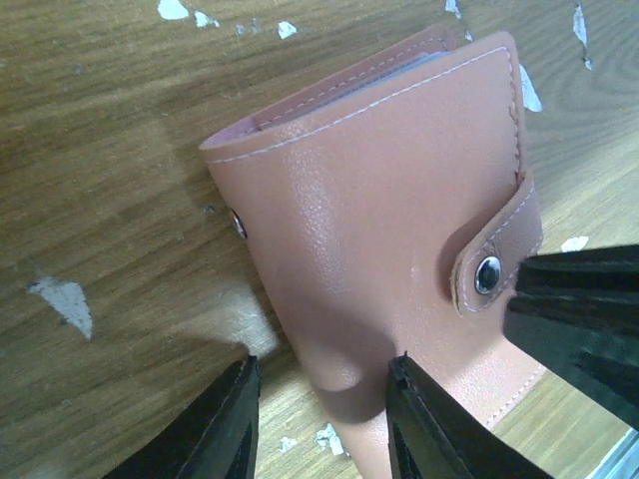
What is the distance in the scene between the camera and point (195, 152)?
81mm

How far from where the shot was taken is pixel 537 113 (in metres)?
0.13

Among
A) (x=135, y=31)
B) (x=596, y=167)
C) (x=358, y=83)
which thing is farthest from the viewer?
(x=596, y=167)

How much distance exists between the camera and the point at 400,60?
99 millimetres

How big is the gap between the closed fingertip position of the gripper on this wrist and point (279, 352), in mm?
13

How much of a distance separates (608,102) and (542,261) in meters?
0.10

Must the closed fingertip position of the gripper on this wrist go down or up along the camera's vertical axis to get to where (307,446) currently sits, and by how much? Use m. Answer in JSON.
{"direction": "down", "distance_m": 0.024}

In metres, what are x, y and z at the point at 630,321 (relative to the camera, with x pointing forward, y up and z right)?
(0.069, -0.014, 0.055)

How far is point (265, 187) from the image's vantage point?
0.229 ft

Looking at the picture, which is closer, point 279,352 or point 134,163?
point 134,163

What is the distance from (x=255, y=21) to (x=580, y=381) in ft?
0.34

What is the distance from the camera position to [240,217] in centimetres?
7.5

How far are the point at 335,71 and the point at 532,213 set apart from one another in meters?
0.07

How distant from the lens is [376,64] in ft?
0.31

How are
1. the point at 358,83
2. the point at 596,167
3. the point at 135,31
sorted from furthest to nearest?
the point at 596,167 → the point at 358,83 → the point at 135,31

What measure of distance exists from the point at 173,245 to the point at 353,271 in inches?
1.51

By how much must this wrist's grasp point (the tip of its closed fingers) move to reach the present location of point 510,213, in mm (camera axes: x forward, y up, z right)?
(4, 42, 48)

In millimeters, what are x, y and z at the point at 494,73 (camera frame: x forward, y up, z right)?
(88, 39, 40)

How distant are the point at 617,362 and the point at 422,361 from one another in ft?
0.13

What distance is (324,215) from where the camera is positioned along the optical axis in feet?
0.24

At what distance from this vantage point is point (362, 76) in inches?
3.71

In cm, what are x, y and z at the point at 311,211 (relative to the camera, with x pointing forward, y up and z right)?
(7.3, 0.6, -0.1)

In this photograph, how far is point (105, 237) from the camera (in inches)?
2.99

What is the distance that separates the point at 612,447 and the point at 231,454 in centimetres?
23.9

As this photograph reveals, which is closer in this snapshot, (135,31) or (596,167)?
(135,31)

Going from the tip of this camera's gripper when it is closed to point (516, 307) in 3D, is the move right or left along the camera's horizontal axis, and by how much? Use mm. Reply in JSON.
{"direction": "right", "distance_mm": 43}
